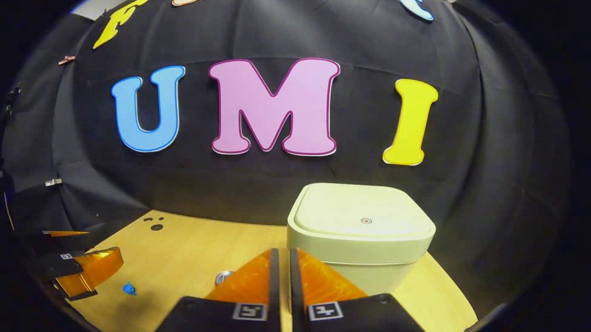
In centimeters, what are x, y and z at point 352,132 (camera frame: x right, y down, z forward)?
(15.9, -10.7, 52.2)

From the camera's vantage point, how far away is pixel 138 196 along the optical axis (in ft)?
2.027

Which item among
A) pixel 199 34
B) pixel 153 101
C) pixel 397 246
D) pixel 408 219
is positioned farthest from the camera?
pixel 153 101

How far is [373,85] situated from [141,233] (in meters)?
0.959

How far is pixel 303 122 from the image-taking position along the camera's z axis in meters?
0.507

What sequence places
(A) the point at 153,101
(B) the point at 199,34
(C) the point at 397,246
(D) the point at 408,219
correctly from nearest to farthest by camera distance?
(C) the point at 397,246 < (D) the point at 408,219 < (B) the point at 199,34 < (A) the point at 153,101

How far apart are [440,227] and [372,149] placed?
601 millimetres

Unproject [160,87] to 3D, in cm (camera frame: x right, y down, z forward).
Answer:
(-39.4, -26.7, 42.9)

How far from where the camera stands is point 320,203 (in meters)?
0.283

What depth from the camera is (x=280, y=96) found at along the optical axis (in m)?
0.475

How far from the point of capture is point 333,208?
26.4 cm

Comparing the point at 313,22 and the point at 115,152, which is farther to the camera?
the point at 115,152

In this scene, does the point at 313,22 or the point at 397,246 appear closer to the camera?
the point at 397,246

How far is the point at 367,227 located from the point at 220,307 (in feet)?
0.620

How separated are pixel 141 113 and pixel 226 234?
54.7 centimetres

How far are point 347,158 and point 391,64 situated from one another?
34.9 cm

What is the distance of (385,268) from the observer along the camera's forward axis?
19.5 cm

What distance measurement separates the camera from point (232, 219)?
0.672 m

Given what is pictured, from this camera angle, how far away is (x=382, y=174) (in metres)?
0.577

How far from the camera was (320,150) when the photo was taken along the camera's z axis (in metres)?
0.541

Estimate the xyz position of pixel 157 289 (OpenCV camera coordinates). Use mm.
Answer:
(-340, 357, 298)

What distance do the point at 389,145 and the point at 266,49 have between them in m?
0.463

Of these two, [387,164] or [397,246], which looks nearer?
[397,246]
